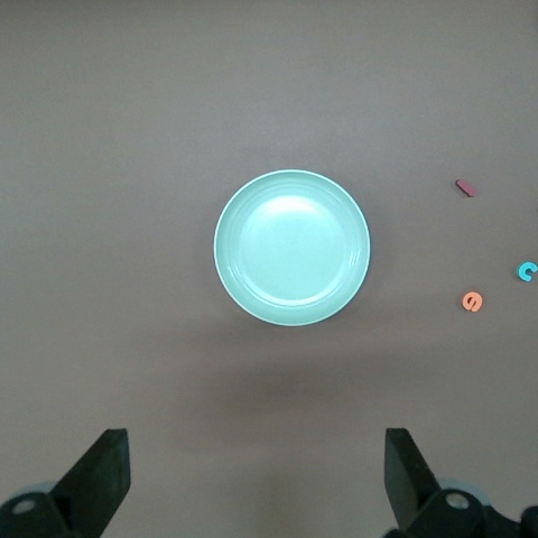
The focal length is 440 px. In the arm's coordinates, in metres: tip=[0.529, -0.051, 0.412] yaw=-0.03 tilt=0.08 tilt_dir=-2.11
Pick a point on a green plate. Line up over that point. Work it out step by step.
Green plate: pixel (290, 249)
Spot straight below the gripper: (291, 270)
Offset right in the image ≈ 0.000 m
Offset up in the image ≈ 0.028 m
Image right, in the arm's axes = (cos(yaw), sin(yaw)) = (cos(-0.03), sin(-0.03)) = (1.000, -0.030)
Image up, in the arm's axes = (-sin(yaw), cos(yaw)) = (0.030, 1.000)
Move = offset right × image right + offset up × image up = 0.000 × (1.000, -0.030) + 0.028 × (0.030, 1.000) = (0.001, 0.028) m
Goal = tip + move = (0.529, -0.051) + (0.001, 0.028) = (0.530, -0.023) m
Distance to move = √(0.001² + 0.028²) = 0.028 m
Lined up already (within 0.02 m)? 0.028 ≥ 0.02, so no
